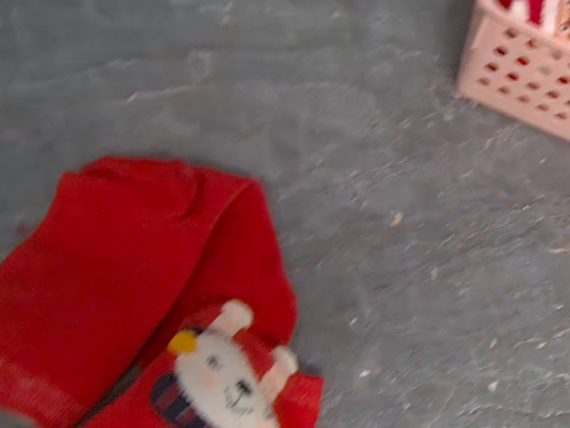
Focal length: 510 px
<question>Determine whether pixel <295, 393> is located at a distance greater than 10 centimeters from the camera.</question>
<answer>yes</answer>
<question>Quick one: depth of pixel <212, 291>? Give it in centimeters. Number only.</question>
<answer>29.0</answer>
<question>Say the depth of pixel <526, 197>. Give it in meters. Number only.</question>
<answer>0.324</answer>
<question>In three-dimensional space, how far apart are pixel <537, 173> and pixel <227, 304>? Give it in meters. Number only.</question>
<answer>0.217</answer>
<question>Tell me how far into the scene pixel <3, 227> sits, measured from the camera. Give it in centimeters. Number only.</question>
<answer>31.1</answer>
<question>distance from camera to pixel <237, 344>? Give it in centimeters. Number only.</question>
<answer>26.7</answer>
